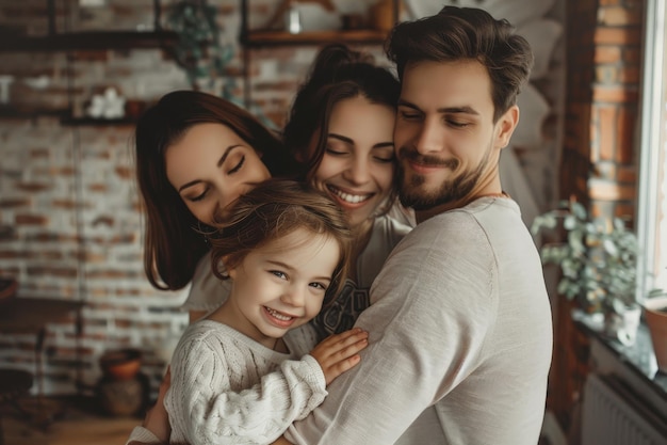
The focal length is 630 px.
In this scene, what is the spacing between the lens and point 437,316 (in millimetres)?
1045

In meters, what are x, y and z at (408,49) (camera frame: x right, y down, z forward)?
(0.16, -0.36, 1.32)

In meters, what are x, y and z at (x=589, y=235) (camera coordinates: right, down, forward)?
(1.10, 0.05, 2.68)

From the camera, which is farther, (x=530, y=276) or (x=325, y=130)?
(x=325, y=130)

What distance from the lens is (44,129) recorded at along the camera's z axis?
14.6 feet

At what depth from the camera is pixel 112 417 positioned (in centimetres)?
418

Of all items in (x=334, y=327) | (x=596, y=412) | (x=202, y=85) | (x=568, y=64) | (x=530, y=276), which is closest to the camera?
(x=530, y=276)

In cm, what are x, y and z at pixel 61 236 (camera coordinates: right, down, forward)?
(-196, 10, 452)

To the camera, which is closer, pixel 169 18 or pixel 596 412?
pixel 596 412

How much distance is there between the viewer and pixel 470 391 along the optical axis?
1.16 m

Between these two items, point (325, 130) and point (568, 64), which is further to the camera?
point (568, 64)

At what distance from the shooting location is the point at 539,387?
1220 millimetres

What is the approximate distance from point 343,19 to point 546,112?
4.49 feet

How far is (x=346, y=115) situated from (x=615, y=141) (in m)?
1.96

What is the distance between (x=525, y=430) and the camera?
48.1 inches

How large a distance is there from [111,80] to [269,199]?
3.39 meters

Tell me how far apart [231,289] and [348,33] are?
108 inches

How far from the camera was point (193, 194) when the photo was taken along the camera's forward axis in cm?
149

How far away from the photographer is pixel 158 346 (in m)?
4.45

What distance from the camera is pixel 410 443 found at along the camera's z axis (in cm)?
123

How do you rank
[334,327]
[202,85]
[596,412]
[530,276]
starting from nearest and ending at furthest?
[530,276]
[334,327]
[596,412]
[202,85]

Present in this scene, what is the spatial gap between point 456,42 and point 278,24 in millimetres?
3115

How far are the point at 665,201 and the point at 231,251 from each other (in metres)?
2.11
